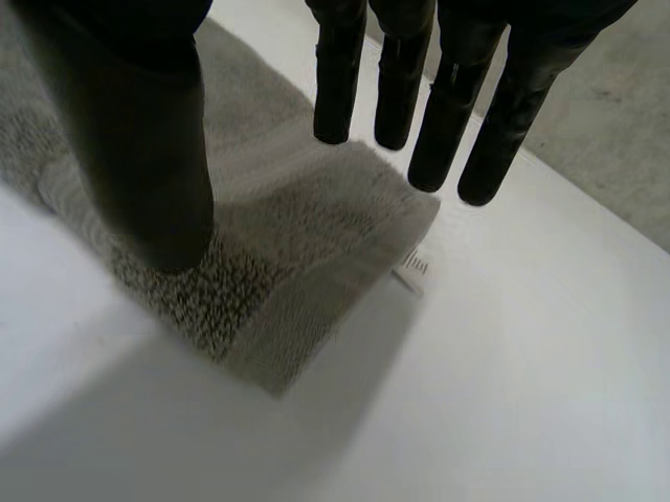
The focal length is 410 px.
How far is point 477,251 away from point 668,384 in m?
0.160

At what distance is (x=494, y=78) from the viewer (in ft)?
1.860

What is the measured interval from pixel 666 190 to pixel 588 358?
414 millimetres

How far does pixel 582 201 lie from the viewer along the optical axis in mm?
534

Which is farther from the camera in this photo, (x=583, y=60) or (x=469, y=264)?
(x=583, y=60)

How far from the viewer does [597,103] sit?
528mm

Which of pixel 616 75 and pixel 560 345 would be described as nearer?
pixel 560 345

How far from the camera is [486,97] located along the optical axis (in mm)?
582

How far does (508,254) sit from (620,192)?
0.373 metres

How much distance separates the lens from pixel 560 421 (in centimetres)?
20.4

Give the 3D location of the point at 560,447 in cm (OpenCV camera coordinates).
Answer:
(10.8, 9.4, 19.2)

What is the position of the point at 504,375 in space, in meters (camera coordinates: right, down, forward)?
(0.087, 0.065, 0.207)

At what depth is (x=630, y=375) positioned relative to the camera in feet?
0.865

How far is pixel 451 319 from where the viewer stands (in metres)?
0.218

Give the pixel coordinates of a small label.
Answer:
[410, 269]

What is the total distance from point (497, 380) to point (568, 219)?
31.6 cm

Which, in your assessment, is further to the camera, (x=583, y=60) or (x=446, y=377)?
(x=583, y=60)

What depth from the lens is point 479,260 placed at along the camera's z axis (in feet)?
0.900
